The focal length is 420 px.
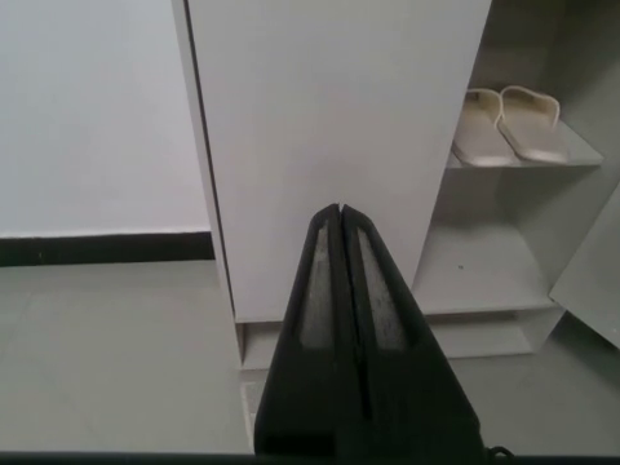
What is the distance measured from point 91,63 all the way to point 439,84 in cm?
45.6

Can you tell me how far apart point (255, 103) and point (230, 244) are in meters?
0.159

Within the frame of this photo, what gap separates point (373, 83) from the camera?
0.347 metres

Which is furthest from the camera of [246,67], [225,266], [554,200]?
[554,200]

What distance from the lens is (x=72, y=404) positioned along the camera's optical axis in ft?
1.936

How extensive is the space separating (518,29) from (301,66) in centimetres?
40.3

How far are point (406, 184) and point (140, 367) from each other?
1.588 ft

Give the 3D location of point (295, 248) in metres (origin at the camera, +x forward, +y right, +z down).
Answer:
(0.461, -0.016, 0.018)

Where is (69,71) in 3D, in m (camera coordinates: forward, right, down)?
(0.559, -0.321, -0.214)

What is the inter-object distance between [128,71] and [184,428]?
490mm

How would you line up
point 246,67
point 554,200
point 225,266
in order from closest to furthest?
point 246,67 < point 225,266 < point 554,200

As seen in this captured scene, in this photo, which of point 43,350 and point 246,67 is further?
point 43,350

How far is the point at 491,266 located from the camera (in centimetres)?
63.1

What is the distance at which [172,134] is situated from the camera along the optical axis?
0.630 m

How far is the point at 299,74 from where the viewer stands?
1.096 ft

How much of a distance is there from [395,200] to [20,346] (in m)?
0.624

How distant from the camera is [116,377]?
2.040 ft

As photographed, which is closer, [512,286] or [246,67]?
[246,67]

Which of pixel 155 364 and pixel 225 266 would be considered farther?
pixel 155 364

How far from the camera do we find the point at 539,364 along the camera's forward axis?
0.666 meters

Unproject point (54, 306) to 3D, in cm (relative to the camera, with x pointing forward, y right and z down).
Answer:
(70.7, -43.3, 12.6)

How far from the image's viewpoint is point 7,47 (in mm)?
533

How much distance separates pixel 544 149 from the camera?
0.476 m
